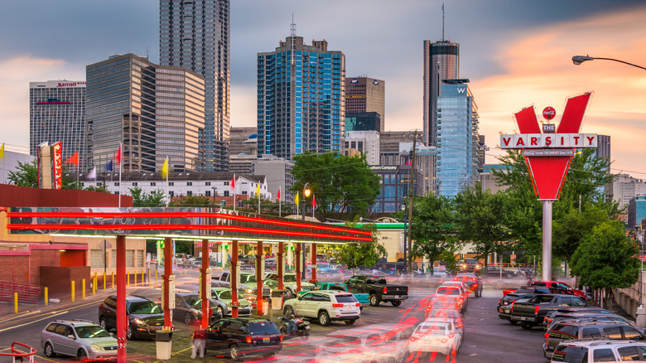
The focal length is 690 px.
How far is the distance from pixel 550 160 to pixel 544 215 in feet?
14.9

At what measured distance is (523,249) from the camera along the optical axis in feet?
240

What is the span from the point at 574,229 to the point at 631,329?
107 feet

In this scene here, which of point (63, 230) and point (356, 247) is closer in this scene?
point (63, 230)

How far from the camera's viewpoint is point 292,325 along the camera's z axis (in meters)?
31.0

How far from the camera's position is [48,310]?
1576 inches

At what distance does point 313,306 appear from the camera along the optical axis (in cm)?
3597

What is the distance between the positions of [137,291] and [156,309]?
20759 mm

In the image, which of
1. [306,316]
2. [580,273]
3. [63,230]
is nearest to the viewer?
[63,230]

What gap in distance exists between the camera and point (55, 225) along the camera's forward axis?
2503cm

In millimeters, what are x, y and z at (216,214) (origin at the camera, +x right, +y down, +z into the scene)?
(-3875, 1191, 25297)

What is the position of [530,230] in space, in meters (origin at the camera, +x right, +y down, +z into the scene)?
(19.37, 4.60, 64.88)

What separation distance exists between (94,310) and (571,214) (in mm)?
37977

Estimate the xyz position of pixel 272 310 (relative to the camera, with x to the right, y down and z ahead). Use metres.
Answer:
(-3.08, 7.79, 42.00)

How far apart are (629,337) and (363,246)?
159ft

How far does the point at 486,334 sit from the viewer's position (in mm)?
33250

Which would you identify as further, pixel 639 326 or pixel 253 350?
pixel 639 326

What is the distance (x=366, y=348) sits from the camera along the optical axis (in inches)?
1093

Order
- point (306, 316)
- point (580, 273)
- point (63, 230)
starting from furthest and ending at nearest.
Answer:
point (580, 273)
point (306, 316)
point (63, 230)

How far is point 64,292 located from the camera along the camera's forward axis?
50.6 metres

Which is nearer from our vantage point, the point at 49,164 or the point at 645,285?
the point at 645,285

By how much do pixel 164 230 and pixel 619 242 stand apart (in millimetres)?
29581

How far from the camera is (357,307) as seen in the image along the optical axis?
117 feet
